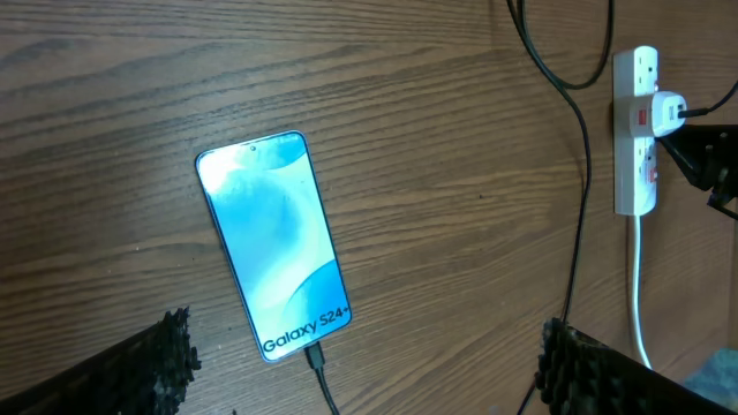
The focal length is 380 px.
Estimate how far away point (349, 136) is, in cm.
29.5
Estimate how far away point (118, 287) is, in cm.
22.9
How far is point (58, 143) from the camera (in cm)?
20.8
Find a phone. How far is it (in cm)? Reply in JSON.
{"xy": [257, 174], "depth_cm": 25.5}
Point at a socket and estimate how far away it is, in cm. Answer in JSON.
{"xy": [634, 62], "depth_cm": 43.9}
